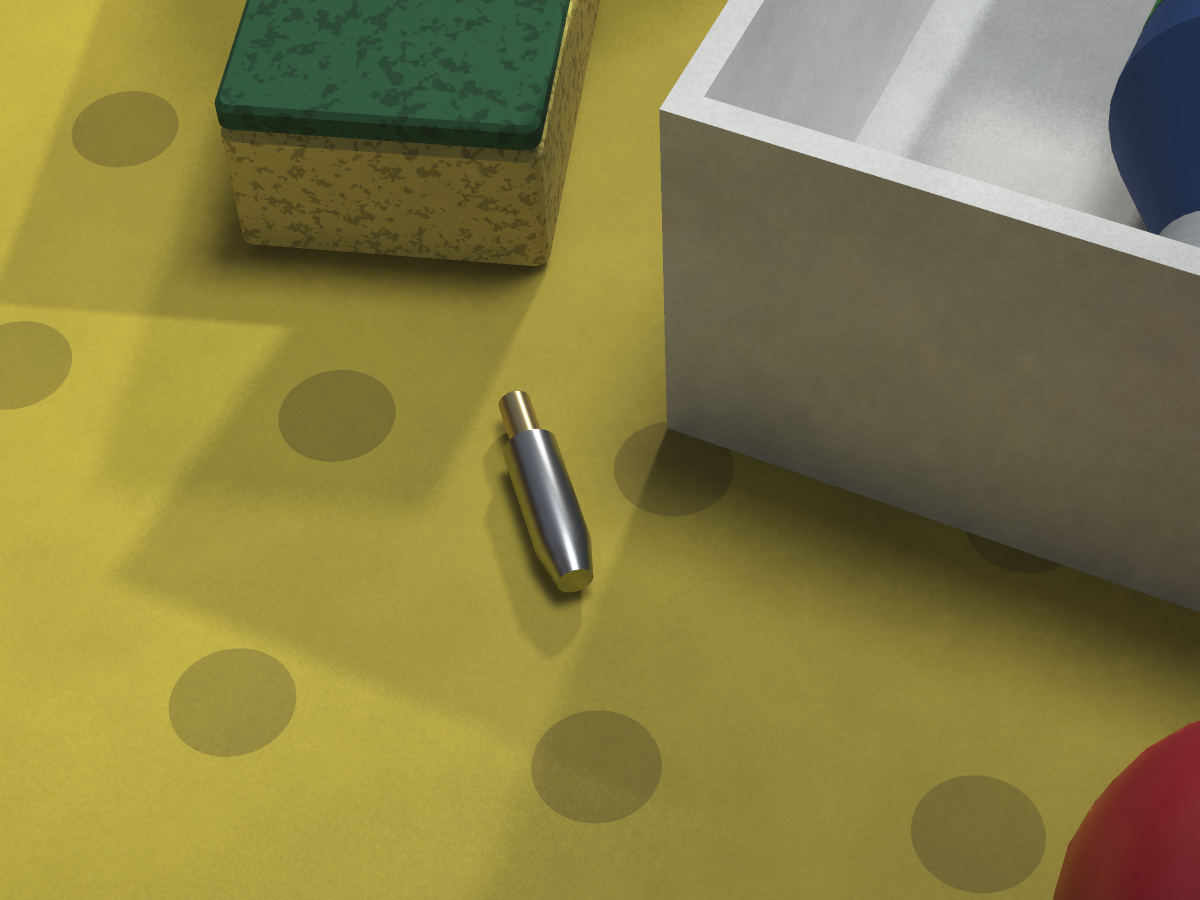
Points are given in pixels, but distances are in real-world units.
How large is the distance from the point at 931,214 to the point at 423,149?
10.6 cm

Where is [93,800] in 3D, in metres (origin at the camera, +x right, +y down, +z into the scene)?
(-0.078, 0.054, 0.395)

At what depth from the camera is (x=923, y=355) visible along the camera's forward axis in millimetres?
391

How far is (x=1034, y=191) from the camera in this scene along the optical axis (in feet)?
1.514

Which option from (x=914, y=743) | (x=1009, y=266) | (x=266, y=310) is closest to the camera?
(x=1009, y=266)

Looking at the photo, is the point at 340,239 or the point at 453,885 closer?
the point at 453,885

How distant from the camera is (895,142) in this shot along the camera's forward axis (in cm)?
47.0

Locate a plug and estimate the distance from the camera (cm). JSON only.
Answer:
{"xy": [546, 495], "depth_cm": 41.6}

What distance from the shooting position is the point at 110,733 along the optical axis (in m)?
0.402

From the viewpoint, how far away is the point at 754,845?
0.386m

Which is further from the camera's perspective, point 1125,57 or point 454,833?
point 1125,57

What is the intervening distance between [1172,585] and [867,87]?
113mm

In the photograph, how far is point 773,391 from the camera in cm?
41.4

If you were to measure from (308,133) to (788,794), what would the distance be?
0.139m

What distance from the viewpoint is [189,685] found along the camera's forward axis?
407 mm

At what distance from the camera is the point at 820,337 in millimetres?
399

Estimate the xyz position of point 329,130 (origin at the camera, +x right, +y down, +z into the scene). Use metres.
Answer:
(-0.046, -0.054, 0.436)

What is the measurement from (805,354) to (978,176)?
7.8 cm
